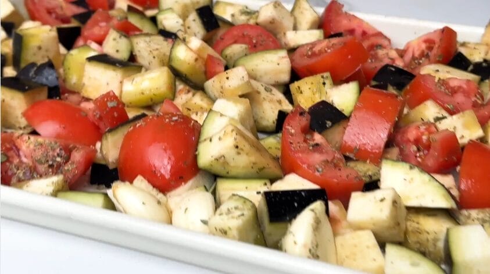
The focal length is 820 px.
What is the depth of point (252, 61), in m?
0.52
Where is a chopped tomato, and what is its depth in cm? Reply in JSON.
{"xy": [315, 157], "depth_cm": 44.1}
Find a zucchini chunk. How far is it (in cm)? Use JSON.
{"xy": [236, 155], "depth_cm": 43.1}
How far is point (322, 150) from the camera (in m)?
0.45
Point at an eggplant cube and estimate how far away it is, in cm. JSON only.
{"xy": [378, 214], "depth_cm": 40.5}
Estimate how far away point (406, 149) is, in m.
0.47
